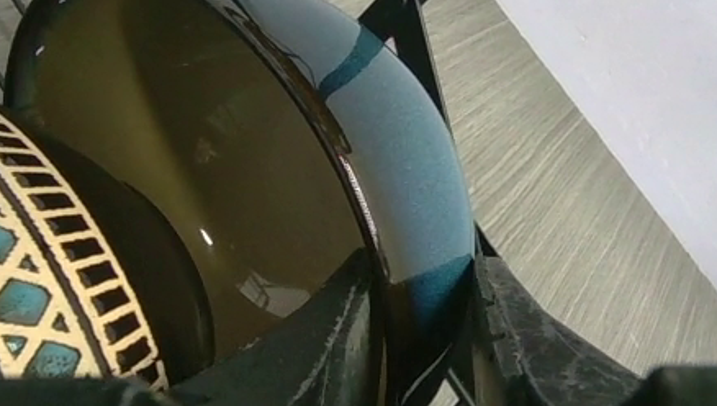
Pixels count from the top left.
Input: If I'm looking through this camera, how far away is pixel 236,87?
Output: 171 millimetres
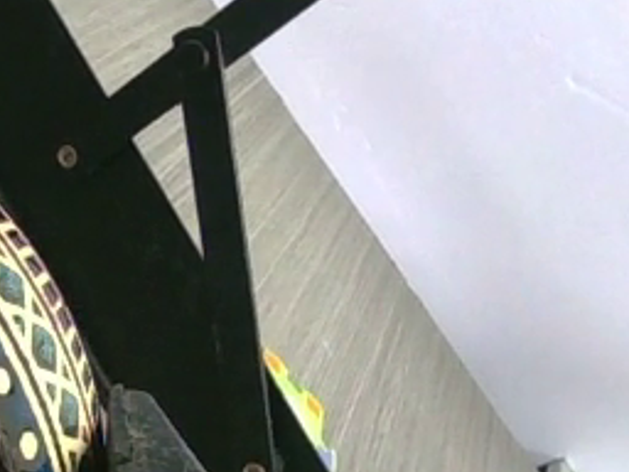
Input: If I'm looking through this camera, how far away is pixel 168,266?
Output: 276 millimetres
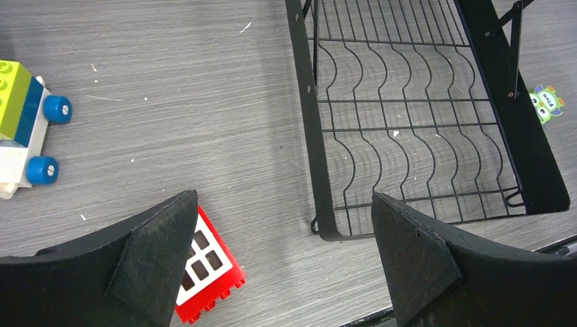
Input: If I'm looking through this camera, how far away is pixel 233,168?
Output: 325 millimetres
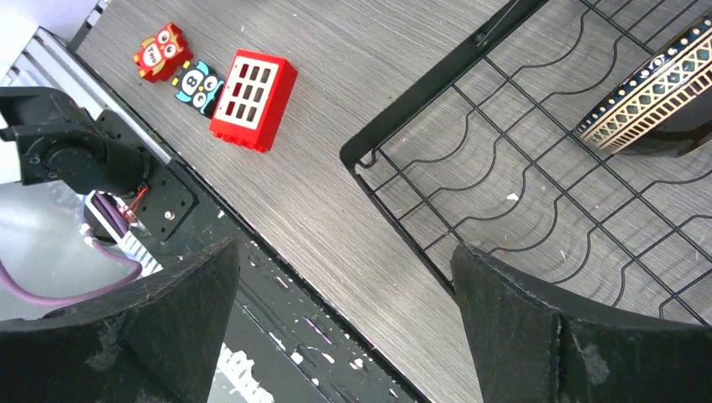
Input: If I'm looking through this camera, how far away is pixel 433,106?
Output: 361 millimetres
